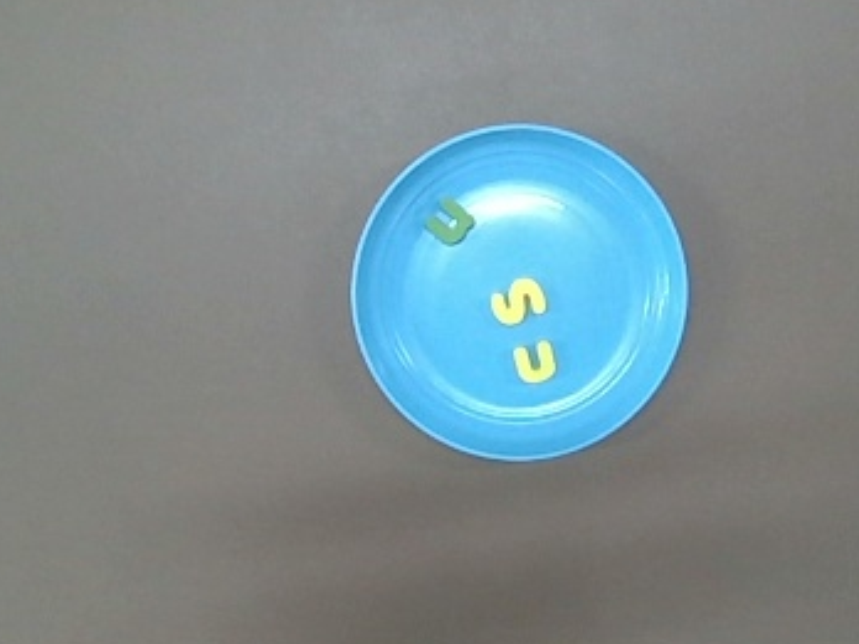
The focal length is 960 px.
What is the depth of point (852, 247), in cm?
58.2
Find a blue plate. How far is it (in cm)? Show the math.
Location: (519, 270)
Edges: (354, 293), (687, 293)
Size in the image = 687 − 354 = 333 px
Actual size ≈ 19.6 cm
Distance = focal length × actual size / size in the image = 960 × 19.6 / 333 = 56.5 cm
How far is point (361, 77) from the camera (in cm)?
56.7
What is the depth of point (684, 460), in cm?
60.1
